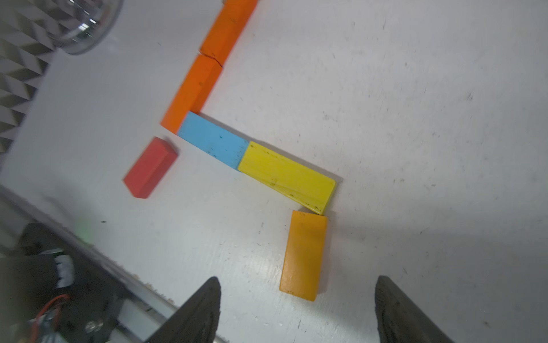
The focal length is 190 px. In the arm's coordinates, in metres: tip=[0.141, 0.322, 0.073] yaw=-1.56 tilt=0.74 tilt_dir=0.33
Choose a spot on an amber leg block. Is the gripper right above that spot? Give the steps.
Amber leg block: at (304, 255)
Going straight down, the gripper lands at: (311, 267)
Offset right in the picture ~ -0.006 m
Offset up in the picture ~ 0.008 m
Picture right, in the arm's axes = (cos(yaw), sin(yaw)) = (cos(-1.56), sin(-1.56)) = (0.011, -1.000)
Picture up, in the arm's axes = (-sin(yaw), cos(yaw)) = (1.000, 0.011)
Move = offset right * picture right + offset up * picture up = -0.006 * (0.011, -1.000) + 0.008 * (1.000, 0.011) = (0.008, 0.006) m
Goal = tip + move = (0.141, 0.322) + (0.008, 0.006) = (0.149, 0.328) m
Distance to move = sqrt(0.008**2 + 0.006**2) = 0.010 m
Lined up (within 0.02 m)? 0.010 < 0.02, so yes
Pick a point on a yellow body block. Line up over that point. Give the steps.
Yellow body block: at (286, 177)
Going straight down, the gripper lands at: (311, 267)
Offset right in the picture ~ -0.020 m
Offset up in the picture ~ 0.066 m
Picture right, in the arm's axes = (cos(yaw), sin(yaw)) = (cos(-1.56), sin(-1.56)) = (0.011, -1.000)
Picture up, in the arm's axes = (-sin(yaw), cos(yaw)) = (1.000, 0.011)
Move = offset right * picture right + offset up * picture up = -0.020 * (0.011, -1.000) + 0.066 * (1.000, 0.011) = (0.066, 0.021) m
Goal = tip + move = (0.141, 0.322) + (0.066, 0.021) = (0.207, 0.343) m
Distance to move = sqrt(0.066**2 + 0.021**2) = 0.069 m
Lined up already (within 0.02 m)? 0.069 >= 0.02, so no
